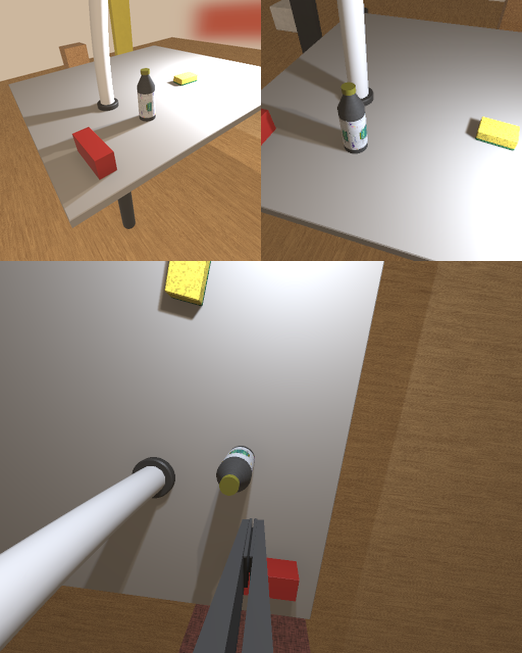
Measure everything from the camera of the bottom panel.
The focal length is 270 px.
At what distance from the camera does the block at pixel column 281, row 579 appear?
Options: 21.7 centimetres | 91.5 centimetres | 56.6 centimetres | 35.1 centimetres
56.6 centimetres
depth from camera for the point at column 131, row 584
Options: 65.9 centimetres | 31.0 centimetres
65.9 centimetres
distance camera the point at column 352, row 451
Options: 149.9 centimetres | 655.8 centimetres | 1371.7 centimetres | 313.5 centimetres
149.9 centimetres
For the point at column 409, row 528 and the bottle at pixel column 236, row 471, which is farther from the camera?
Options: the point at column 409, row 528 | the bottle at pixel column 236, row 471
the point at column 409, row 528
Is the point at column 417, row 285 farther from the camera than the sponge at pixel column 188, row 280?
Options: No | Yes
Yes
Camera-wise, the point at column 169, row 514 or the point at column 428, row 348, which is closer?
Options: the point at column 428, row 348 | the point at column 169, row 514
the point at column 169, row 514
is the point at column 137, row 441 closer than 100 centimetres to the camera
Options: Yes | No
Yes
If you measured straight from the sponge at pixel column 188, row 280 to the block at pixel column 281, row 579 with a ruler, what would you get?
Options: 60.9 centimetres | 29.0 centimetres | 42.0 centimetres | 20.0 centimetres
60.9 centimetres
